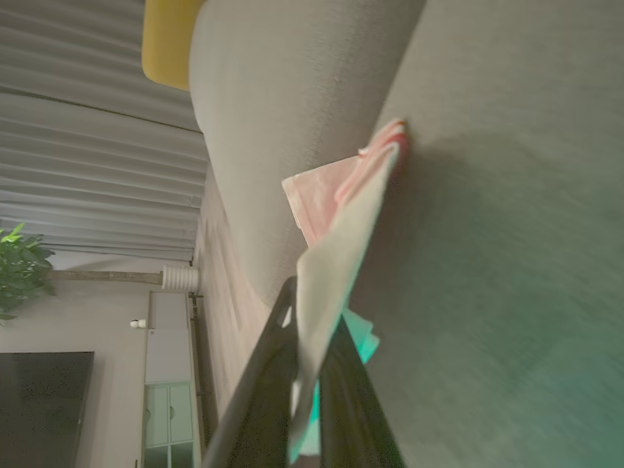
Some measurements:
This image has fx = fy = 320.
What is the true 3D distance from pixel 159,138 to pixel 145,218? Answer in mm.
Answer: 922 millimetres
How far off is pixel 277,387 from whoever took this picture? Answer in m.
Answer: 0.066 metres
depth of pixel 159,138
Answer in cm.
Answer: 324.4 centimetres
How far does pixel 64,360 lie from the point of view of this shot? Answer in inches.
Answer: 91.9 inches
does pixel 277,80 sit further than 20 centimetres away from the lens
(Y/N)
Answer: Y
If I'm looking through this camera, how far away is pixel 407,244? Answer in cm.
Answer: 16.9 centimetres
